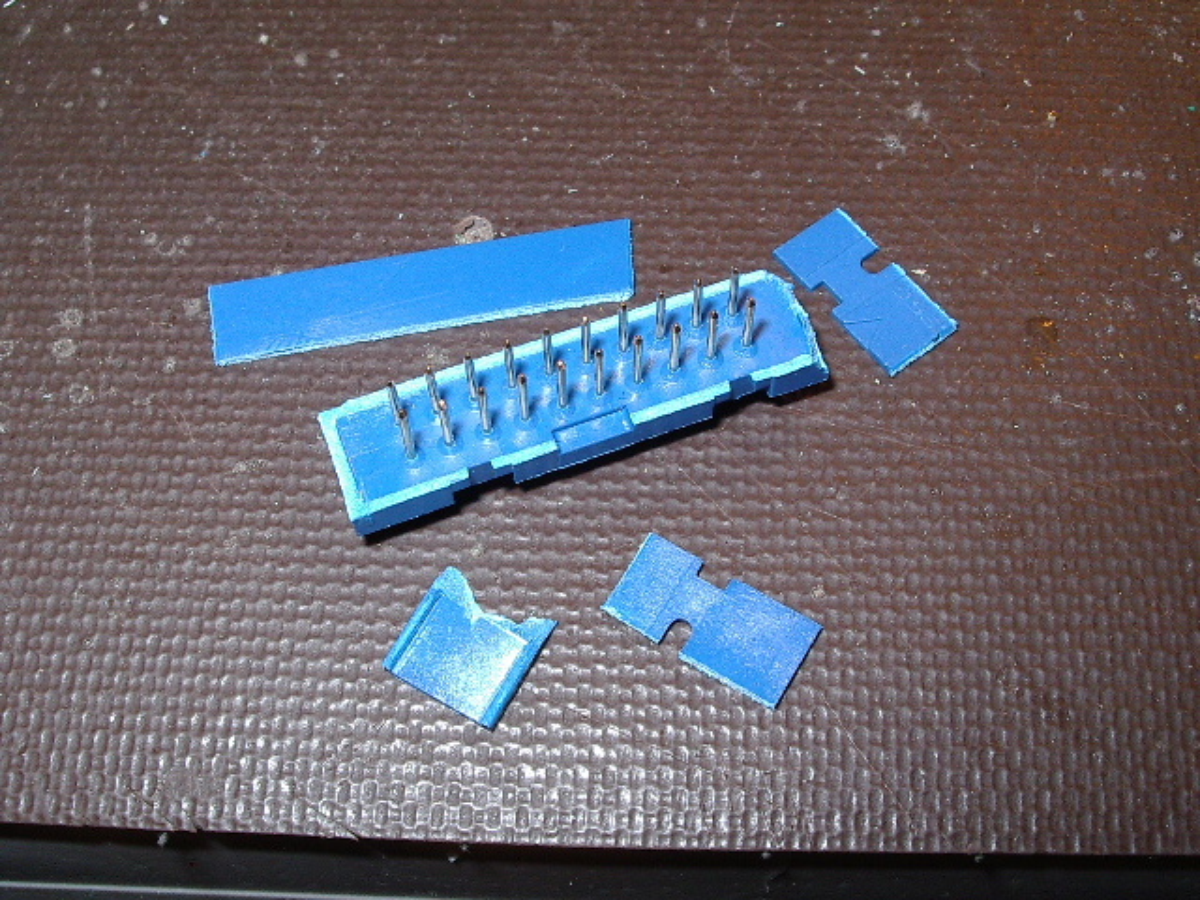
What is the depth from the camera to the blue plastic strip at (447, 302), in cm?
12.5
